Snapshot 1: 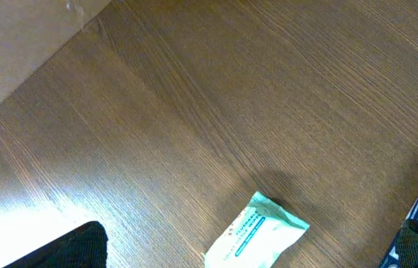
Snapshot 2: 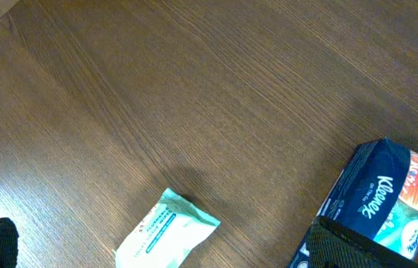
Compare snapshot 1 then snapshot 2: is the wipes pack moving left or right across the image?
Left.

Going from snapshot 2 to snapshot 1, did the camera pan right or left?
Left.

